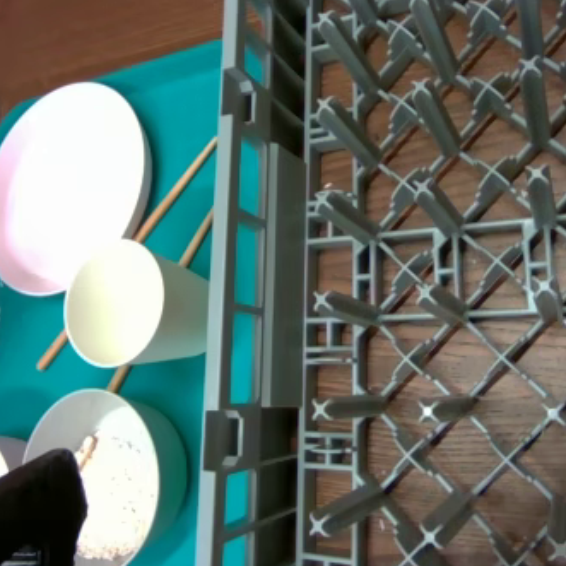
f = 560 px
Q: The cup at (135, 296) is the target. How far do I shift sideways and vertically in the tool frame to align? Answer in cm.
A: 12.6cm to the left, 7.6cm down
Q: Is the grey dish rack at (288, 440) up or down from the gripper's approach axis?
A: Down
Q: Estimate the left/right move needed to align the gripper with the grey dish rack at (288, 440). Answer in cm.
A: 3.8cm to the left
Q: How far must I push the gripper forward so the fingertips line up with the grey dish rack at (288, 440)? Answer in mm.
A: Roughly 205mm
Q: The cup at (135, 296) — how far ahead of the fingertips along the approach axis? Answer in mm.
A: Roughly 223mm
